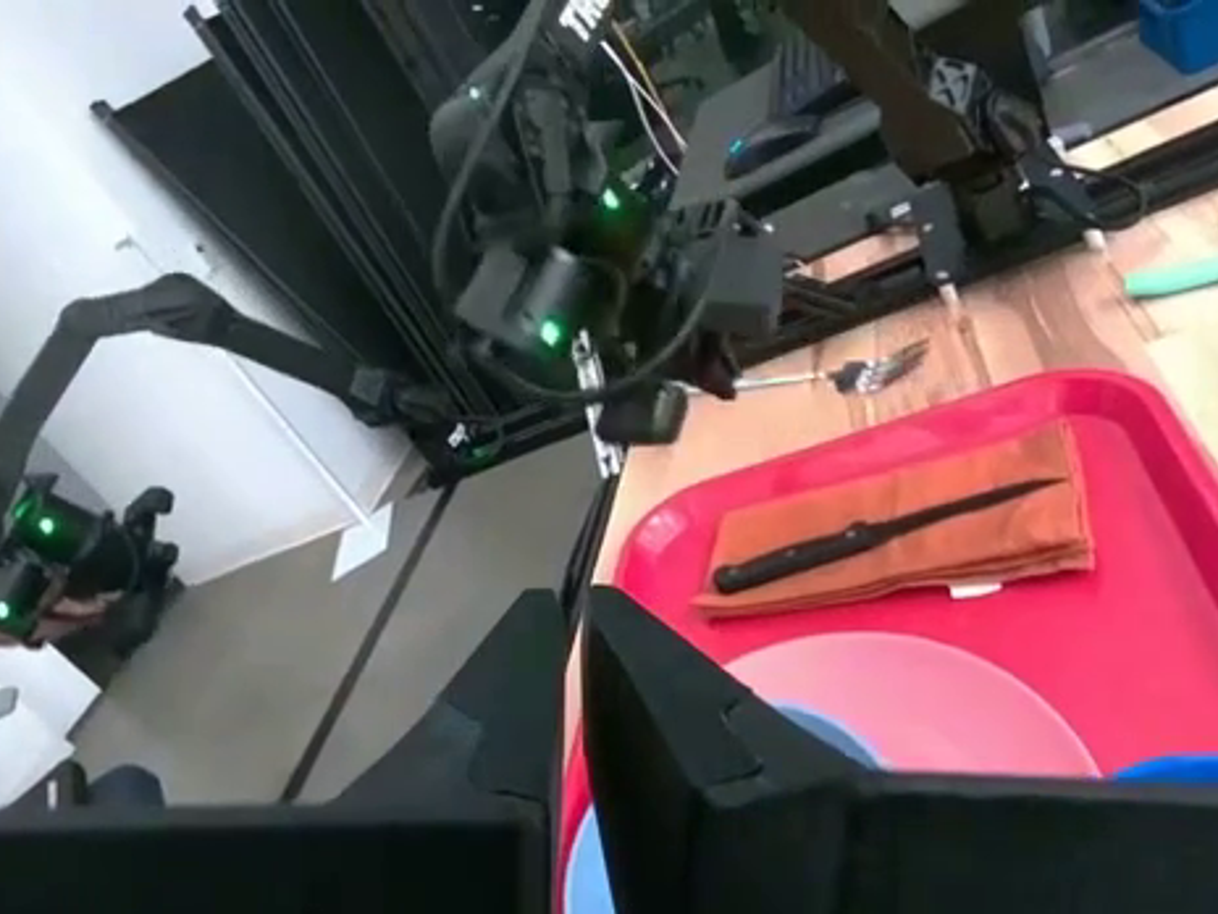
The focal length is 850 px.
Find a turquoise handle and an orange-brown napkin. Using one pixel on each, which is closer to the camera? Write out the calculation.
Turquoise handle: at (1153, 284), depth ≈ 58.2 cm
Orange-brown napkin: at (1019, 539), depth ≈ 46.1 cm
Compare the depths: 46.1 < 58.2
Closer: orange-brown napkin
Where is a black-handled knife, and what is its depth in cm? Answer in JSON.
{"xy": [825, 550], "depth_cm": 53.9}
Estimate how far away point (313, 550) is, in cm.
345.4
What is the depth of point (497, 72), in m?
0.420
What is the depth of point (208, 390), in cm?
325.6
